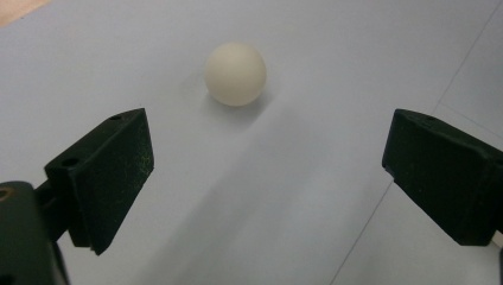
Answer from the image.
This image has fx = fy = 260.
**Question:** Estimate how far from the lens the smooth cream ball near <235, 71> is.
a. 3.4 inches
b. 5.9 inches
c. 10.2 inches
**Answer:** b

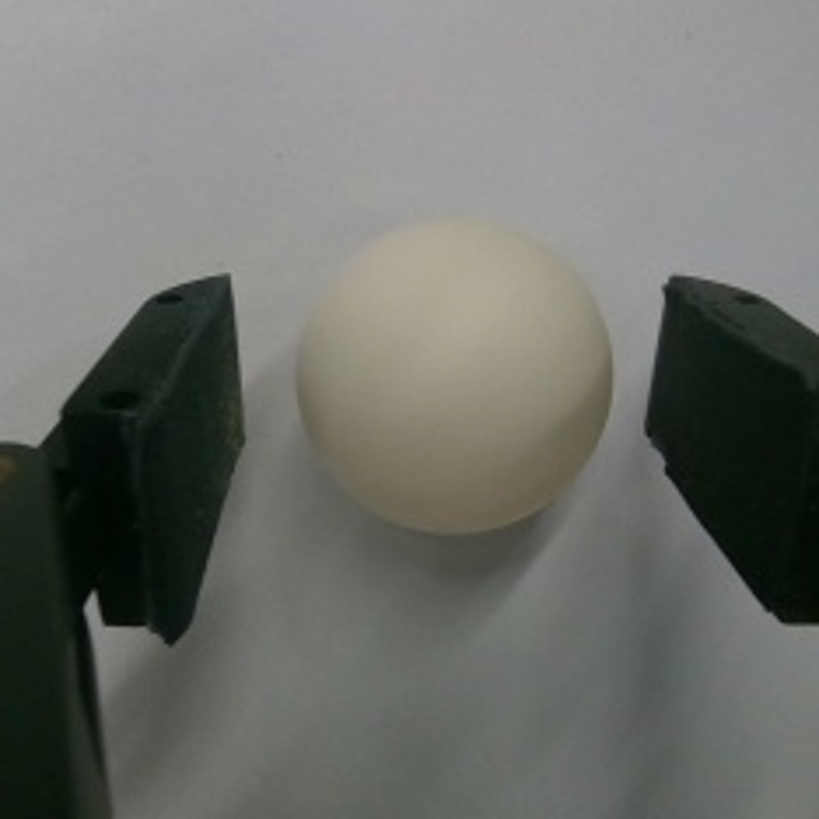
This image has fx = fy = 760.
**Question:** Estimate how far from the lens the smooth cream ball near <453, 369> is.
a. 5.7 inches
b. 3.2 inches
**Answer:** b

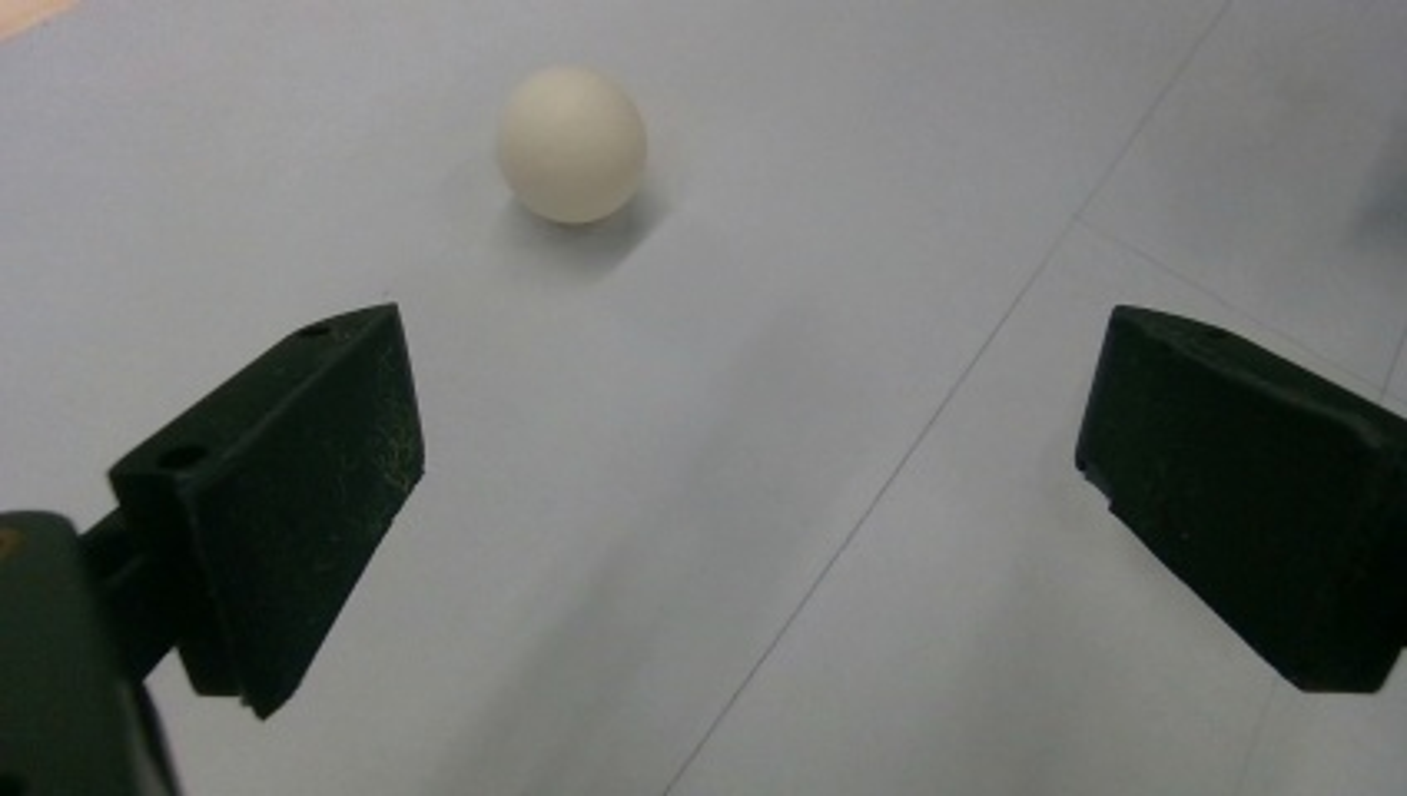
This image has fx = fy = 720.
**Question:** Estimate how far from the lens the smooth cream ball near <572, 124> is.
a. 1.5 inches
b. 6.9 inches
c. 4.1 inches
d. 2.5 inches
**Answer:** b

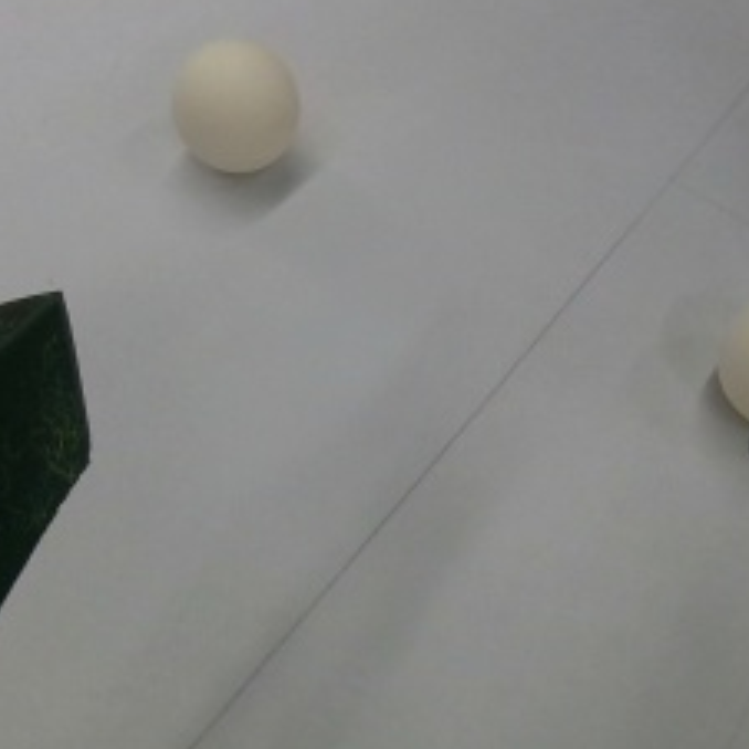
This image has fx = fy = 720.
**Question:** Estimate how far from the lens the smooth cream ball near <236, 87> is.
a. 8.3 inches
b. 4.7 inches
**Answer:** a

